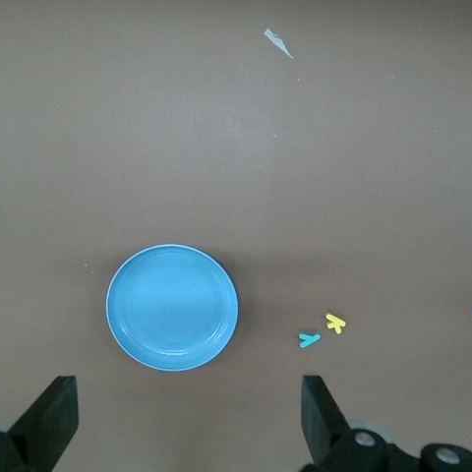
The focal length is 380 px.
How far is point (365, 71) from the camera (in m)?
0.539
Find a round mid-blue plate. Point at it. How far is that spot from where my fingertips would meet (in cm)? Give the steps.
Where the fingertips would meet: pixel (190, 384), depth ~ 16.4 cm
Round mid-blue plate: pixel (170, 295), depth ~ 58.5 cm
Forward = object depth - fingertip depth = 58.5 - 16.4 = 42.1 cm
Right of the fingertips ~ -5.7 cm
Down from the fingertips ~ 2.2 cm
Distance = sqrt(forward**2 + right**2 + down**2) = sqrt(42.1**2 + (-5.7)**2 + 2.2**2) = 42.5 cm
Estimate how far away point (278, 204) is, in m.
0.569
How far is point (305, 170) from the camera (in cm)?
56.1
